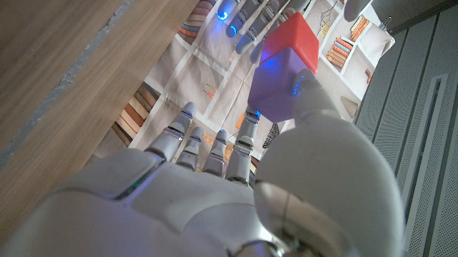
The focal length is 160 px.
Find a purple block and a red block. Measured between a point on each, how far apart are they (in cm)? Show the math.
Purple block: pixel (273, 96), depth: about 12.7 cm
Red block: pixel (293, 35), depth: about 13.6 cm
Gap across the image: about 5.3 cm
Depth gap = 13.6 - 12.7 = 0.9 cm
Total distance = sqrt(gap across the image^2 + depth gap^2) = sqrt(5.3^2 + 0.9^2) = 5.4 cm
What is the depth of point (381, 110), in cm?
138.8
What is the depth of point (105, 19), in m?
0.233
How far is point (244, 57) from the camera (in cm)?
59.4
